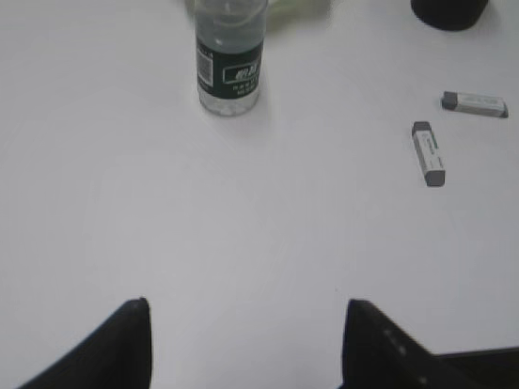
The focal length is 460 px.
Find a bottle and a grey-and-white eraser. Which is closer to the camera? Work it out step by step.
Bottle: at (230, 25), depth ≈ 36.2 cm
Grey-and-white eraser: at (427, 147), depth ≈ 42.4 cm
Compare the depths: 36.2 < 42.4
Answer: bottle
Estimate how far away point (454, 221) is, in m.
0.397
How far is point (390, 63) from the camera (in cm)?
49.0
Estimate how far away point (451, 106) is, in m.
0.455
